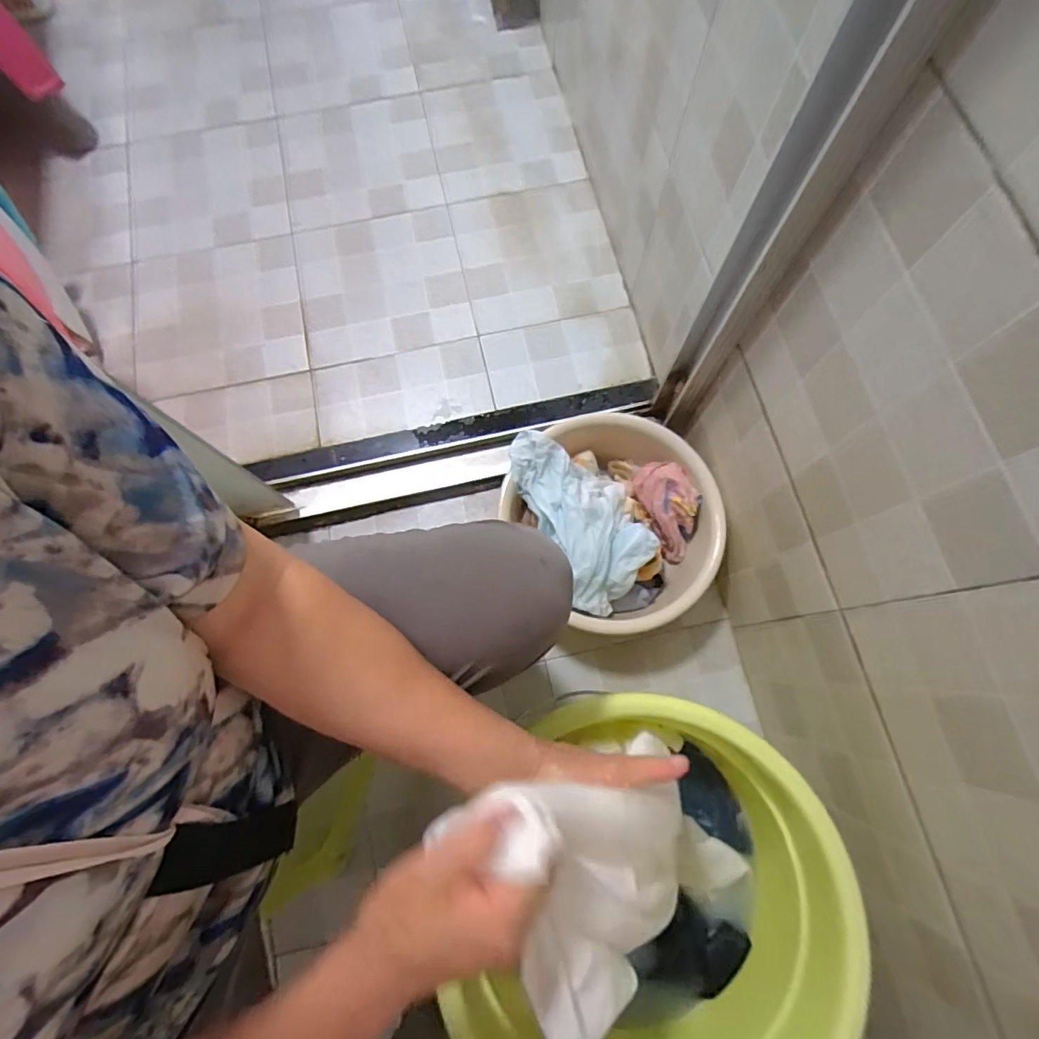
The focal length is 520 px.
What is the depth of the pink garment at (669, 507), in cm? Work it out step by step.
Opposite edges: (639, 467), (683, 558)
Real size ≈ 15.4 cm
Apparent size = √((683 − 639)² + (558 − 467)²) = 101 px
Distance = focal length × real size / apparent size = 520 × 15.4 / 101 = 79.3 cm
